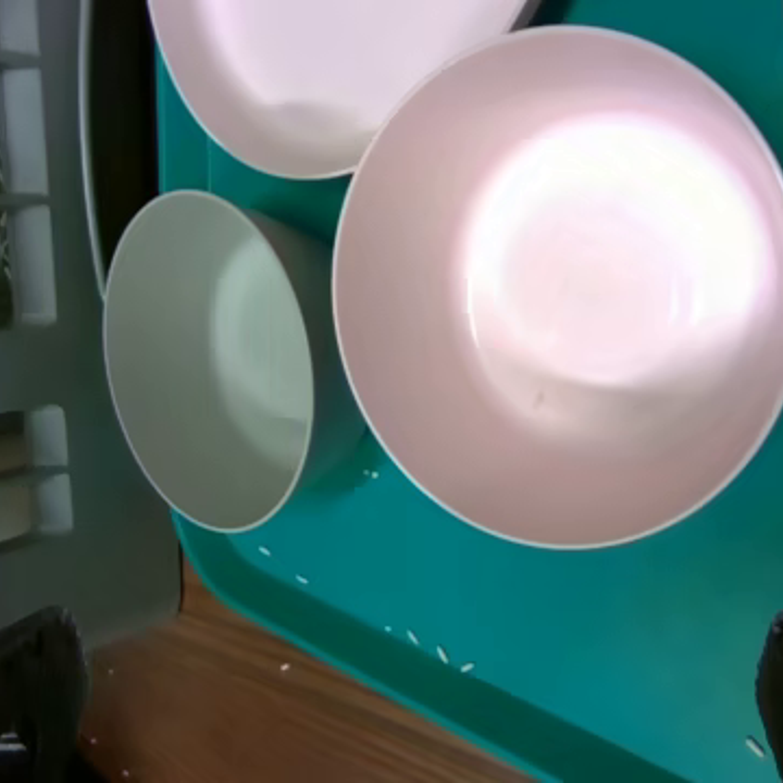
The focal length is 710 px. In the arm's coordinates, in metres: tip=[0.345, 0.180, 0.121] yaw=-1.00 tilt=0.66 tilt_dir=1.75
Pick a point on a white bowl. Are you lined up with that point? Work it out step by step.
White bowl: at (570, 268)
Where the gripper would land if it went straight down: (660, 464)
Offset right in the image ≈ -0.035 m
Offset up in the image ≈ 0.047 m
Image right, in the arm's axes = (cos(yaw), sin(yaw)) = (cos(-1.00), sin(-1.00)) = (0.540, -0.841)
Image up, in the arm's axes = (-sin(yaw), cos(yaw)) = (0.841, 0.540)
Move = offset right * image right + offset up * image up = -0.035 * (0.540, -0.841) + 0.047 * (0.841, 0.540) = (0.021, 0.055) m
Target = tip + move = (0.345, 0.180) + (0.021, 0.055) = (0.366, 0.235) m
Length of the move = sqrt(0.021^2 + 0.055^2) = 0.059 m
Lined up (within 0.02 m)? 0.059 >= 0.02, so no
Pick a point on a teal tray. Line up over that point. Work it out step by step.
Teal tray: at (610, 638)
Where the gripper would land if it went straight down: (660, 464)
Offset right in the image ≈ -0.019 m
Offset up in the image ≈ -0.066 m
Image right, in the arm's axes = (cos(yaw), sin(yaw)) = (cos(-1.00), sin(-1.00)) = (0.540, -0.841)
Image up, in the arm's axes = (-sin(yaw), cos(yaw)) = (0.841, 0.540)
Move = offset right * image right + offset up * image up = -0.019 * (0.540, -0.841) + (-0.066) * (0.841, 0.540) = (-0.066, -0.020) m
Target = tip + move = (0.345, 0.180) + (-0.066, -0.020) = (0.279, 0.160) m
Length of the move = sqrt((-0.066)^2 + (-0.020)^2) = 0.069 m
Lined up to begin with (within 0.02 m)? 0.069 >= 0.02, so no
